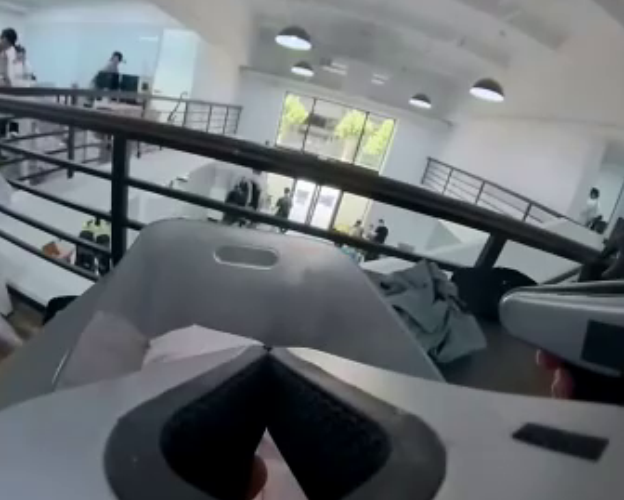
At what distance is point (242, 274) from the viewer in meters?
0.355

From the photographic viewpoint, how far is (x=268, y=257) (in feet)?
1.220

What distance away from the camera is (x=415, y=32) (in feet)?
14.629

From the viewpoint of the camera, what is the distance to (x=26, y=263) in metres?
1.068

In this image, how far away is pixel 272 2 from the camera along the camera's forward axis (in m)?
4.251

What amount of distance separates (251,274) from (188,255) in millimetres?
85

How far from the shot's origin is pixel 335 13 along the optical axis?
174.81 inches

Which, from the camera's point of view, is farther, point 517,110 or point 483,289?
point 517,110

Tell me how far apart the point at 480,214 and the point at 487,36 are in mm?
5281

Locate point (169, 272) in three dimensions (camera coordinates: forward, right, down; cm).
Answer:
(32.0, -17.5, 3.2)

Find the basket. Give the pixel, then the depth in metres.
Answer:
[225,272], 0.348 metres

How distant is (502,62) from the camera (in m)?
4.480

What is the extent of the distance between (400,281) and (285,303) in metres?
0.383

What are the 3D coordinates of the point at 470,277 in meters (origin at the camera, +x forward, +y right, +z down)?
(0.891, 0.522, 0.100)

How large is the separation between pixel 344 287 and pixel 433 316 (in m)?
0.319

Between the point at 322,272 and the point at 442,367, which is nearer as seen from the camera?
the point at 322,272

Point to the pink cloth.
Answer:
(194, 344)

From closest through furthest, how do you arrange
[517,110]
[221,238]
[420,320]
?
[221,238], [420,320], [517,110]

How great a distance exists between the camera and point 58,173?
207.0 cm
